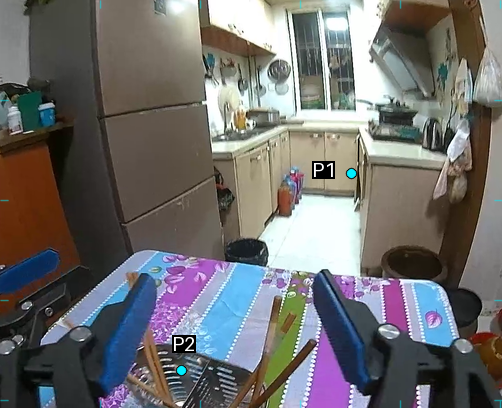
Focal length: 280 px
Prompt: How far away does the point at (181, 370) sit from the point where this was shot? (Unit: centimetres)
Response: 26.7 cm

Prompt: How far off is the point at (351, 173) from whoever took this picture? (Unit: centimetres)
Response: 285.8 cm

